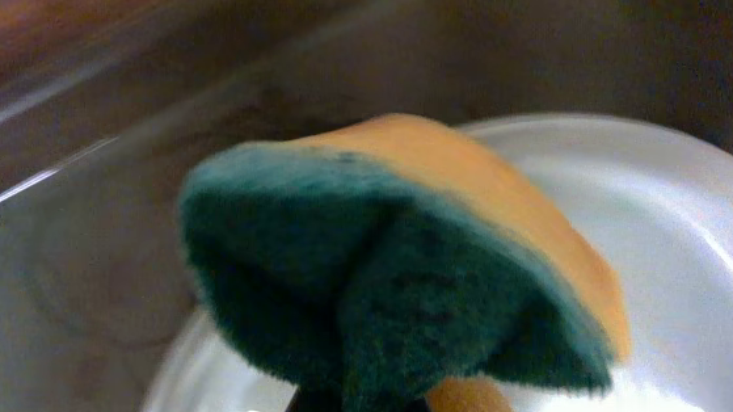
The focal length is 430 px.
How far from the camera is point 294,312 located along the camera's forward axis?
7.9 centimetres

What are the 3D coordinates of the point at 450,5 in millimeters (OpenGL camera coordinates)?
(20, 47, -101)

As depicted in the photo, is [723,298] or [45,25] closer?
[45,25]

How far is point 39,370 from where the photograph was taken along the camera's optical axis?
3.93 inches

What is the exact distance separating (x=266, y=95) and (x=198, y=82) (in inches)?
0.60

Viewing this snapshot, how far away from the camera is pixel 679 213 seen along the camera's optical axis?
11.3cm

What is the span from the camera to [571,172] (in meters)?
0.109

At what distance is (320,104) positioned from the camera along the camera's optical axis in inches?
3.93

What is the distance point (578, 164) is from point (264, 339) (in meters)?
0.087

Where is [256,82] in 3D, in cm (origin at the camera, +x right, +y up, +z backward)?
(-2.5, 2.8, -9.7)

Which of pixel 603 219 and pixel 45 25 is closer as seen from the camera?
pixel 45 25

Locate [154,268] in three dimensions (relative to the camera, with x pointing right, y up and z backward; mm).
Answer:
(-50, -15, -100)

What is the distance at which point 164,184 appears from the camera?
9.8cm

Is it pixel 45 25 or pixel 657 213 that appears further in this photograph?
pixel 657 213

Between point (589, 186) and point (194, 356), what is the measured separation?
10.9cm

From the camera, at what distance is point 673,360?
0.122 m

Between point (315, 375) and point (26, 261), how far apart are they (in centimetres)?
7.4

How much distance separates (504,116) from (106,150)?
0.094 meters

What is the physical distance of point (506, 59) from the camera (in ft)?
0.343

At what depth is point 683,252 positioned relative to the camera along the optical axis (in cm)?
11.6
